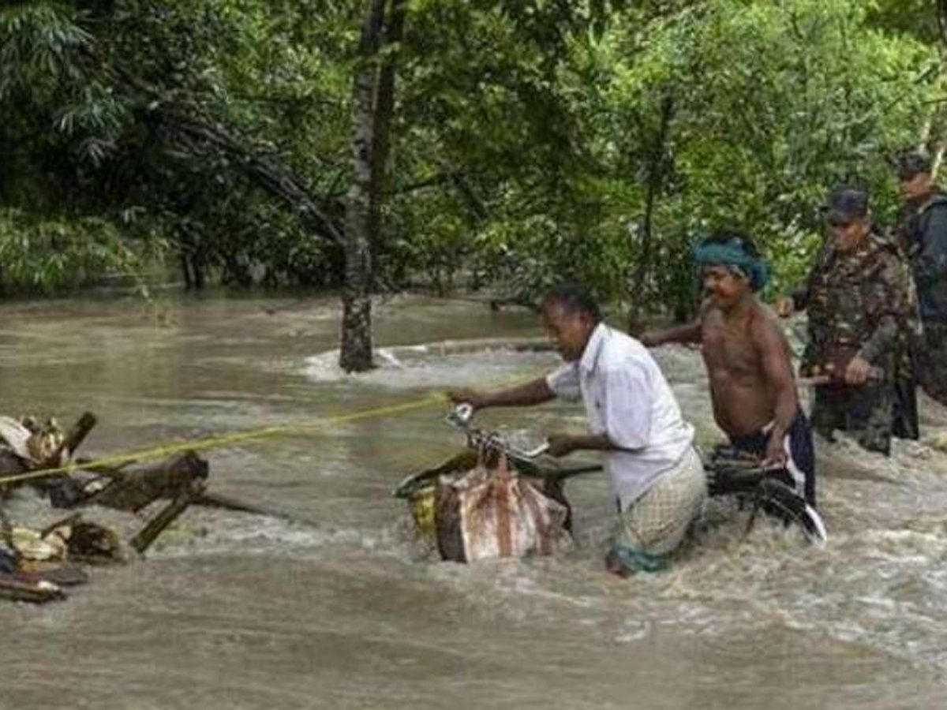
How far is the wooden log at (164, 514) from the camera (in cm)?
1202.0
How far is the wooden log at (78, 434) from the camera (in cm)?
1328.7
